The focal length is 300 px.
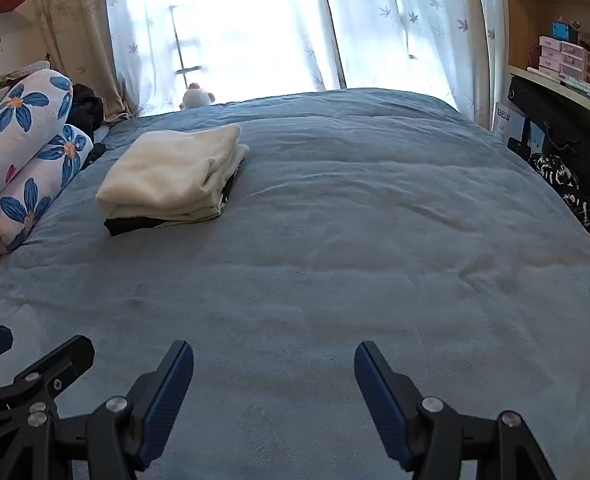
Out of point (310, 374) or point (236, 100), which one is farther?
point (236, 100)

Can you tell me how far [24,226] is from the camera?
590mm

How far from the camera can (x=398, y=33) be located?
3.444 feet

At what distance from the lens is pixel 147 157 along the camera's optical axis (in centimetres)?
57.1

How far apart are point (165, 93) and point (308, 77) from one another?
0.732m

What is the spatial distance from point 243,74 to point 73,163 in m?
0.878

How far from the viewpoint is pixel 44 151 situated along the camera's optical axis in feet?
2.273

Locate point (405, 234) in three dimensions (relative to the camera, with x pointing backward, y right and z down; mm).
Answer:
(-451, 177, -11)

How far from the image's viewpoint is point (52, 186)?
712mm

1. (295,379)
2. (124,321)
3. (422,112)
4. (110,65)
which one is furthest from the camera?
(110,65)

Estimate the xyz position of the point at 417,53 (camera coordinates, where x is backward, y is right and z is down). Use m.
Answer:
(-1.150, 0.611, -0.923)

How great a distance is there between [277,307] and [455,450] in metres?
0.309

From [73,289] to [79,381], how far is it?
0.210 meters

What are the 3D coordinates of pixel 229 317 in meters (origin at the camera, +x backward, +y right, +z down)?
(-0.345, -0.079, 0.094)

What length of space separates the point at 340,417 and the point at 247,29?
146.1 cm

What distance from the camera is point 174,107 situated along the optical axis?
53.56 inches

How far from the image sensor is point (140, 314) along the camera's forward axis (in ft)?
1.174

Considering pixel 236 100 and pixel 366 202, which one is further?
pixel 236 100

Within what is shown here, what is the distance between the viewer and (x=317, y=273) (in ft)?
1.304

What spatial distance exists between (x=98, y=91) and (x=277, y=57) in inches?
37.26

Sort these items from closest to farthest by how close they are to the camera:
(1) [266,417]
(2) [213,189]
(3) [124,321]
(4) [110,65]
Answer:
(1) [266,417], (3) [124,321], (2) [213,189], (4) [110,65]

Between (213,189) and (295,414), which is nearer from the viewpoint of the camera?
(295,414)

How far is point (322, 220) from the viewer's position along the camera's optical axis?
49.3 cm
